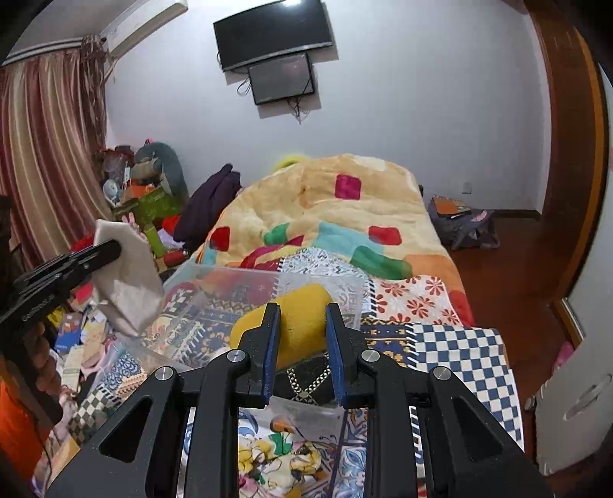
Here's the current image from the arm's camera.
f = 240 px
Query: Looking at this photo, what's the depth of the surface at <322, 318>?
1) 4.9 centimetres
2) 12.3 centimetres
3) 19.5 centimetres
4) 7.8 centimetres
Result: 2
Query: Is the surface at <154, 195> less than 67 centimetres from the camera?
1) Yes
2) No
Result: 2
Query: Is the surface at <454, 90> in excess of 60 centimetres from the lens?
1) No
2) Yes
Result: 2
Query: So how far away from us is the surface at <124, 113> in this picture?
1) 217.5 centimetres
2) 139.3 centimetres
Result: 2
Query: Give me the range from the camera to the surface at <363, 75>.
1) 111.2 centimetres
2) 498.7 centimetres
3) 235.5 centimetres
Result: 1
